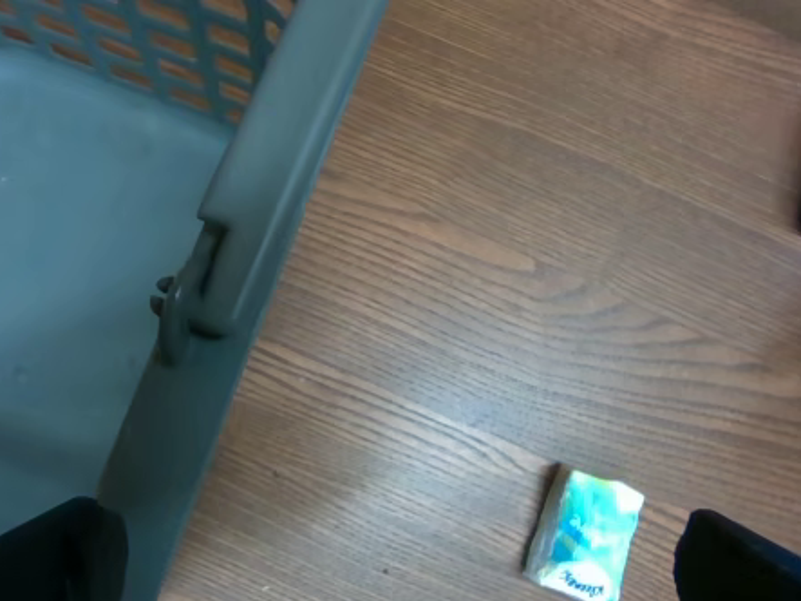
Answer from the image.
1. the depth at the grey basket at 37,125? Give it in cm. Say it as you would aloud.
thirty-eight centimetres
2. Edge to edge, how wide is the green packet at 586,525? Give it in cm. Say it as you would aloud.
five centimetres
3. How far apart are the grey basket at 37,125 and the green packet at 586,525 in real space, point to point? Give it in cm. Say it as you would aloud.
forty-three centimetres
